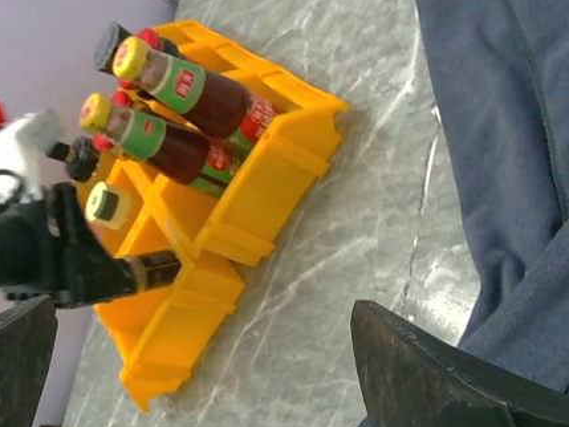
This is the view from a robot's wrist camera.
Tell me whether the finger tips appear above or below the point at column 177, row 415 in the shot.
Above.

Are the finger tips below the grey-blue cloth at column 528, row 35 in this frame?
Yes.

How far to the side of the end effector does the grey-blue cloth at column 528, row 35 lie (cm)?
Right: 20.7 cm.

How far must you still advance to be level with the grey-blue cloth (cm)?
About 24.4 cm.

